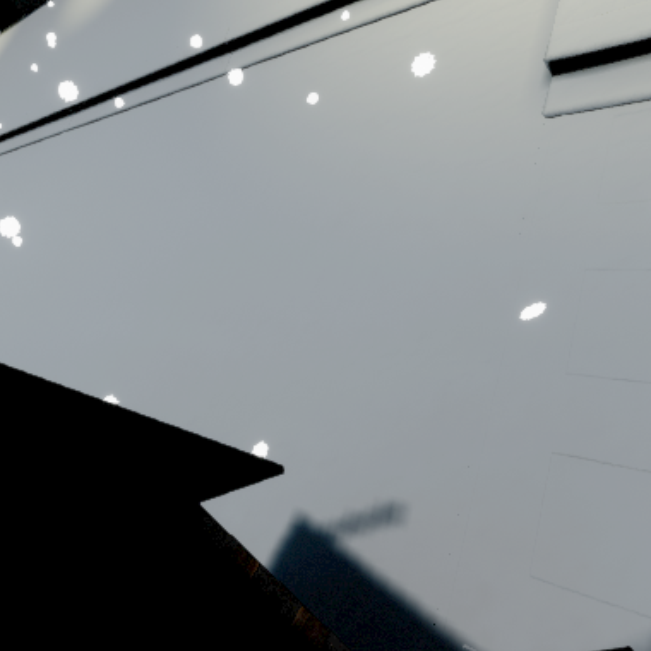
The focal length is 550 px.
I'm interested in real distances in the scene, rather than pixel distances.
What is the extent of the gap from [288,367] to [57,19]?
1465 centimetres

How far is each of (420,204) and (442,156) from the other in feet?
1.78

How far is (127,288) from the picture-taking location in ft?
25.4

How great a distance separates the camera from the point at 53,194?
10637mm

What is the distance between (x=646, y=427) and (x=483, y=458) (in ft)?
3.39

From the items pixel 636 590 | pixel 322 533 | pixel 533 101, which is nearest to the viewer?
pixel 636 590

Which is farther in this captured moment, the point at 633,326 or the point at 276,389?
the point at 276,389

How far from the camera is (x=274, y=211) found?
6.59 metres

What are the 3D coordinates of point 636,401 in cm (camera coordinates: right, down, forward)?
(201, 50, 382)

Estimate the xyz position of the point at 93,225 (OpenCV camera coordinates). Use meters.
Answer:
(-4.03, -1.73, 9.12)

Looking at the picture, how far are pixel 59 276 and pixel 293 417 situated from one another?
6053 mm

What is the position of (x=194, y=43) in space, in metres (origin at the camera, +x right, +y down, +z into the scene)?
(-1.71, -3.64, 6.97)

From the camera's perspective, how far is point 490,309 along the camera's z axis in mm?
4609

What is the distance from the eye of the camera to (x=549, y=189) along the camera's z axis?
478 cm

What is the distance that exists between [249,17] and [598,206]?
20.5 ft

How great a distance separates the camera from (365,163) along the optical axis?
607cm

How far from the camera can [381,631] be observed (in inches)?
159

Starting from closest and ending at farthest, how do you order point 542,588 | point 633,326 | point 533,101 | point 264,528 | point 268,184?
point 542,588
point 633,326
point 264,528
point 533,101
point 268,184

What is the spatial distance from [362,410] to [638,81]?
11.3 ft

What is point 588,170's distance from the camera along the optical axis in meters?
4.66

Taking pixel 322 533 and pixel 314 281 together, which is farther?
pixel 314 281

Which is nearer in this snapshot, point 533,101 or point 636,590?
point 636,590

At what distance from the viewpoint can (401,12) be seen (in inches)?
267
